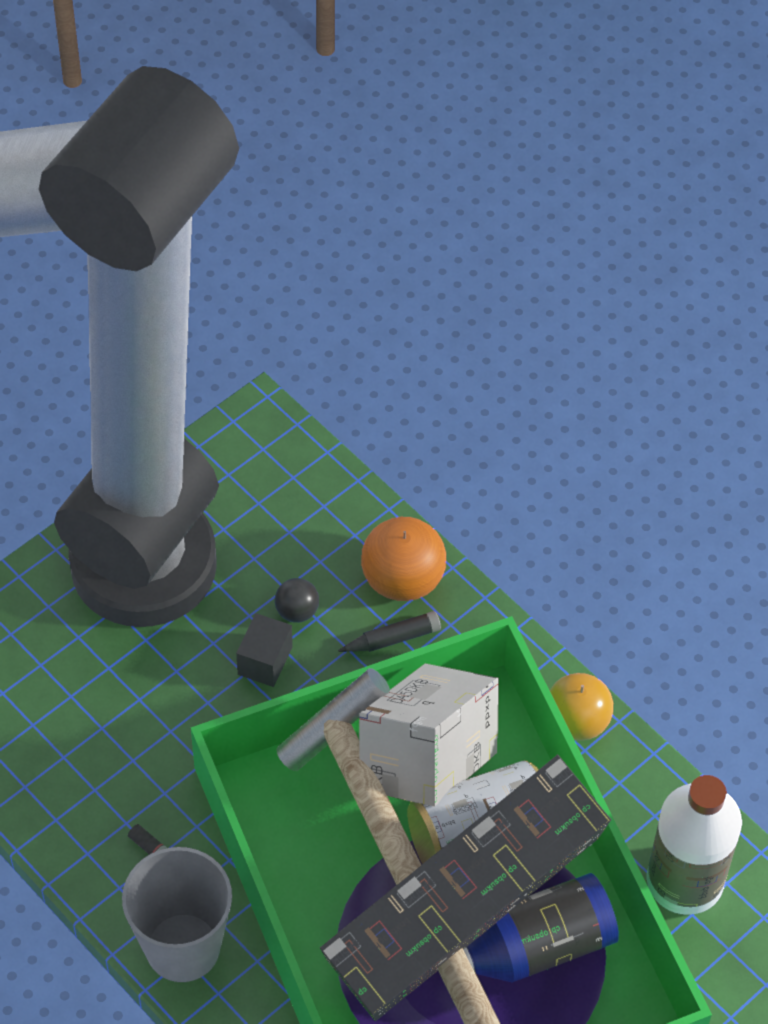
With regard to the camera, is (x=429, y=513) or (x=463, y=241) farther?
(x=463, y=241)

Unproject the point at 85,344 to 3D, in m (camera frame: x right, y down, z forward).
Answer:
(-0.412, -0.231, 3.655)

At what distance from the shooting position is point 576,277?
373.2 cm

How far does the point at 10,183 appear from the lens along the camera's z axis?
6.364 feet

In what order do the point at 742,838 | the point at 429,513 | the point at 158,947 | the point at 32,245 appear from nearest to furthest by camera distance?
the point at 158,947 < the point at 742,838 < the point at 429,513 < the point at 32,245

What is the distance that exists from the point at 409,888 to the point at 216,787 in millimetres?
278

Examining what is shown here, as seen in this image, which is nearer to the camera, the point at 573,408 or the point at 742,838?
the point at 742,838

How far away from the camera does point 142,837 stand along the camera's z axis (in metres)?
2.269

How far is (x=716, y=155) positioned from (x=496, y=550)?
29.99 inches

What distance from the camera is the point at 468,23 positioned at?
399.2 cm

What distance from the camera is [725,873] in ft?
7.267

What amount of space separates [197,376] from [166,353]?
1.548m

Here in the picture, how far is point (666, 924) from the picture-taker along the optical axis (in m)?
2.167

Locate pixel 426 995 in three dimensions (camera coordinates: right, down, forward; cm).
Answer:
(3.5, 40.3, 220.3)

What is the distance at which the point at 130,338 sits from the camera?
6.736 feet

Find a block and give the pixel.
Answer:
[264,650]

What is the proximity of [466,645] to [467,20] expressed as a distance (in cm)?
188.3

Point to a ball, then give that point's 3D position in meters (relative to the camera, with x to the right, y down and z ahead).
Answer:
[296,600], at (-0.079, 0.079, 2.373)

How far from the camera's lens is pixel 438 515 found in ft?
11.520
